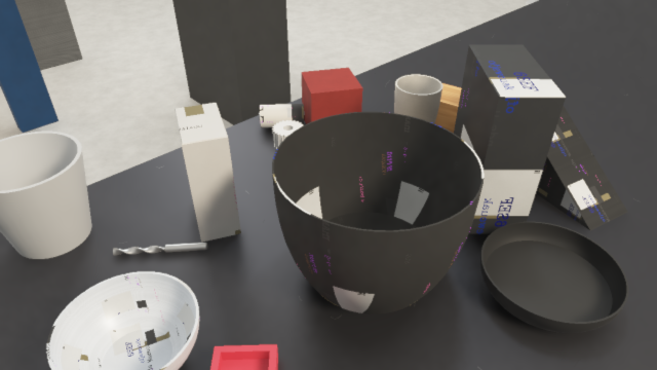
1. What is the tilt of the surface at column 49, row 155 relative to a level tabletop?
80 deg
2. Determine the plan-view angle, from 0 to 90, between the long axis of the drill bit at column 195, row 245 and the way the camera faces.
85 deg
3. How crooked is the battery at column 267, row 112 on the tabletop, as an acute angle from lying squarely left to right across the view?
4 deg
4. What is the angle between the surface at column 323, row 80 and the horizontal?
0 deg
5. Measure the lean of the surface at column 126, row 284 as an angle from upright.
12 deg
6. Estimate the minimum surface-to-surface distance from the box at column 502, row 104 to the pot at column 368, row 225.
0.9 in
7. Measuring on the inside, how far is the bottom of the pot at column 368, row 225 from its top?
3.6 in
